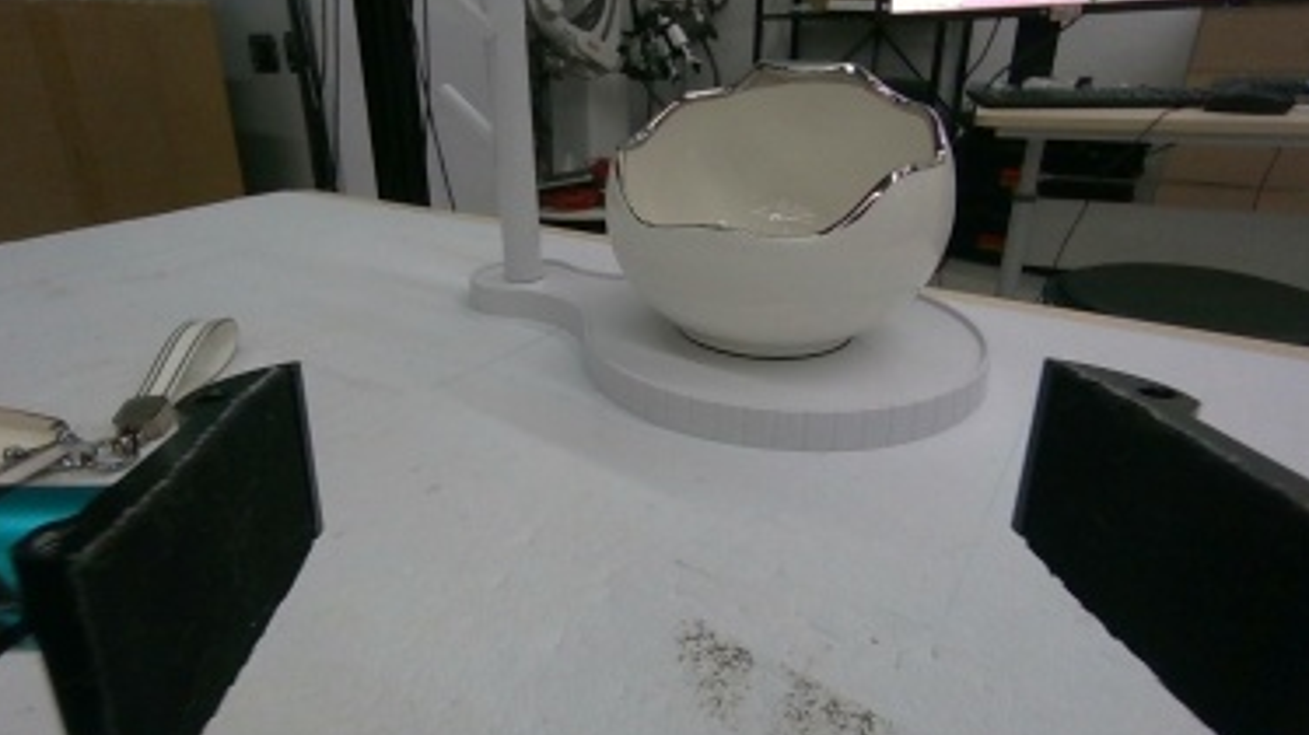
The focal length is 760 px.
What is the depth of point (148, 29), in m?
1.760
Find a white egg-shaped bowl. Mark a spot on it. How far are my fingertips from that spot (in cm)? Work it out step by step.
Where the fingertips would meet: pixel (643, 407), depth ≈ 11.2 cm
White egg-shaped bowl: pixel (782, 183), depth ≈ 34.8 cm
Forward = object depth - fingertip depth = 34.8 - 11.2 = 23.6 cm
Right of the fingertips ≈ 8.2 cm
Down from the fingertips ≈ -8.9 cm
Distance = √(forward² + right² + down²) = √(23.6² + 8.2² + (-8.9)²) = 26.5 cm
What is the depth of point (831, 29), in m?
2.901
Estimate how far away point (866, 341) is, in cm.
31.7
